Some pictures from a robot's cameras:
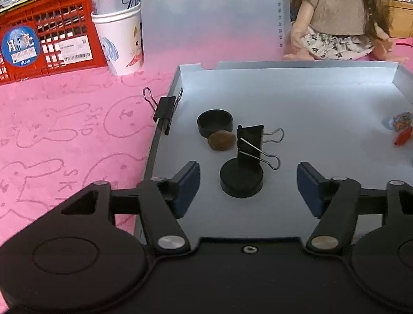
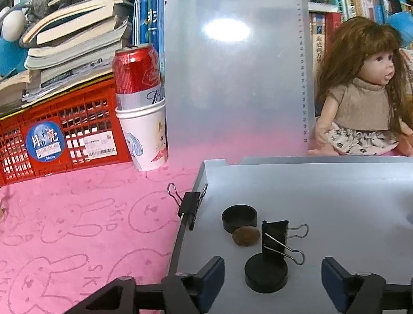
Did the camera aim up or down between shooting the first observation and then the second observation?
Up
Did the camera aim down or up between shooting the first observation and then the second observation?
Up
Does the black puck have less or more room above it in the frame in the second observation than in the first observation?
More
